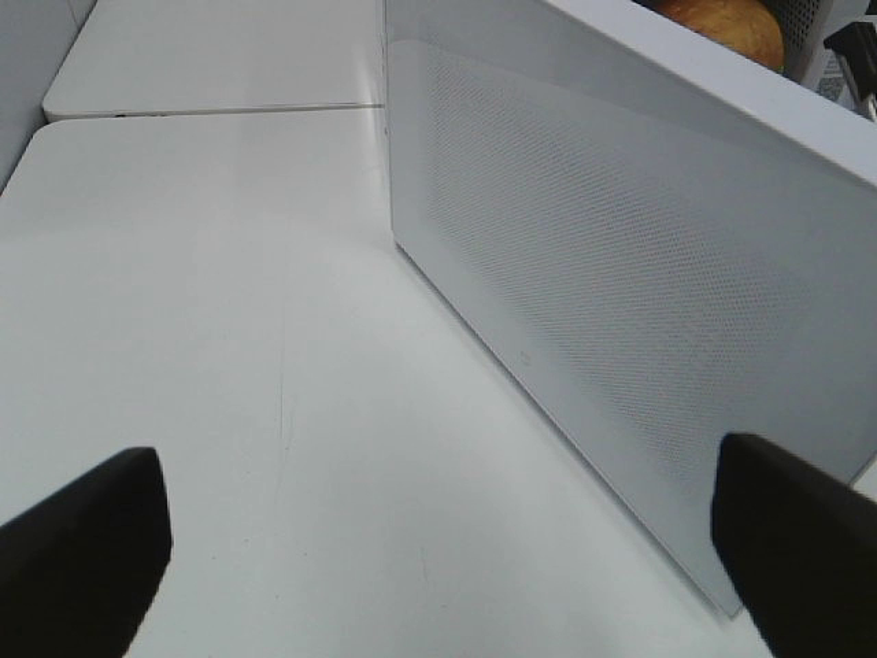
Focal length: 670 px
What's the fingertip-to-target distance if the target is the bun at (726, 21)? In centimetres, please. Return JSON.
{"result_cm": 42.2}

